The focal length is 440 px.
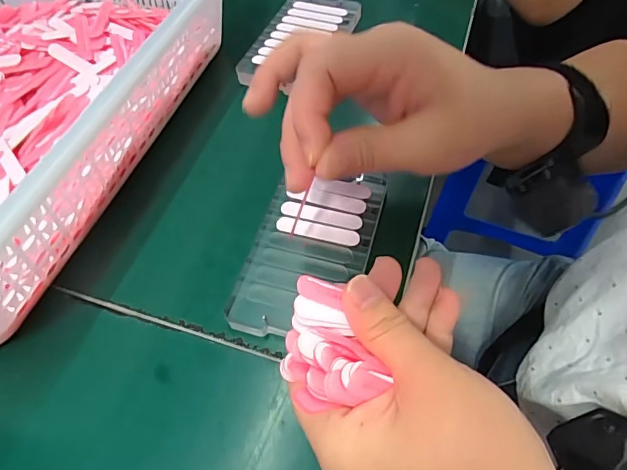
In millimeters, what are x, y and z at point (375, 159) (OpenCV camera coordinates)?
(29, -35, 201)

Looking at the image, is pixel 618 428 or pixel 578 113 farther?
pixel 578 113

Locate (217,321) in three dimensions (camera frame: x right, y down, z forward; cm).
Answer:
(-5.4, 4.9, 24.8)

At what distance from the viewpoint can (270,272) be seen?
0.253 m

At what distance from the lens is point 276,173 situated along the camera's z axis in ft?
1.064

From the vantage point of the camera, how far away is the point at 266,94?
8.81 inches

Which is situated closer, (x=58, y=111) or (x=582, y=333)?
(x=582, y=333)

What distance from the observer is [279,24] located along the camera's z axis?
38.3 cm

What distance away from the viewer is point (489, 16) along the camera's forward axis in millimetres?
614

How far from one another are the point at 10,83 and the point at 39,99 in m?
0.035

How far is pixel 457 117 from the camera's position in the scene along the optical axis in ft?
0.638

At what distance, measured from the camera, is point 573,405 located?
0.736 ft

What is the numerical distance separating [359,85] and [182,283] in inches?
6.09

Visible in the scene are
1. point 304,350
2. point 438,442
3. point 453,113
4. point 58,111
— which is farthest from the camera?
point 58,111

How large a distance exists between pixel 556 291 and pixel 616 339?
73 millimetres

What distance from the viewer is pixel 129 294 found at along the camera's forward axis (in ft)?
0.858

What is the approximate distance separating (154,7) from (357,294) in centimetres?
35.3

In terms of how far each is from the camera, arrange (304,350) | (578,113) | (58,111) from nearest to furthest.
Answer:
1. (304,350)
2. (578,113)
3. (58,111)

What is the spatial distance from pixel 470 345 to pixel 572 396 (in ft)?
0.743

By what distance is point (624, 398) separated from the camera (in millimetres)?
196

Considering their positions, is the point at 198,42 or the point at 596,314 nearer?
the point at 596,314

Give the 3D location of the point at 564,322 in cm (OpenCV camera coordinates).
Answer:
(14.5, 5.0, 25.2)

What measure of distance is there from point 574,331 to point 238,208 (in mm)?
216
